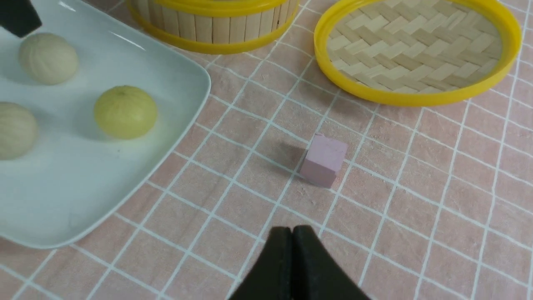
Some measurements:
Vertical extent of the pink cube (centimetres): 3.5
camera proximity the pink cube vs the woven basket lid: pink cube
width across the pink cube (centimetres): 3.4
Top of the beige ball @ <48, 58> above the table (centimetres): 4.4
